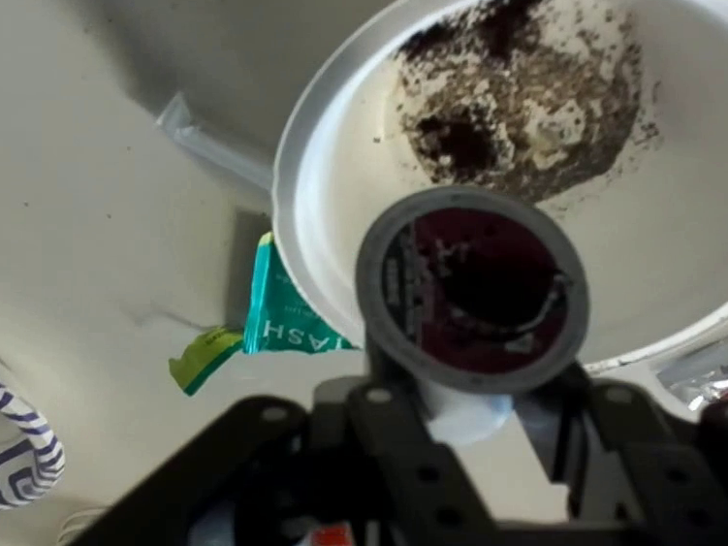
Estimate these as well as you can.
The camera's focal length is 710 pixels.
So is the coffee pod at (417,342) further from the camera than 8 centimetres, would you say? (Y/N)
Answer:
Y
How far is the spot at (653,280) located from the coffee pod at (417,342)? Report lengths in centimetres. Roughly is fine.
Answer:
Approximately 14 centimetres.
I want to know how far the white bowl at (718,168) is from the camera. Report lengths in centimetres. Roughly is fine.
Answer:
It's about 23 centimetres away.
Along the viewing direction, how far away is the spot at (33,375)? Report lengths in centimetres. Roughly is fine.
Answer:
Looks like 36 centimetres.
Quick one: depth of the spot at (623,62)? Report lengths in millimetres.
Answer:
I'd estimate 226 millimetres.
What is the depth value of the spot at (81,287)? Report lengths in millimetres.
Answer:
Somewhere near 310 millimetres.
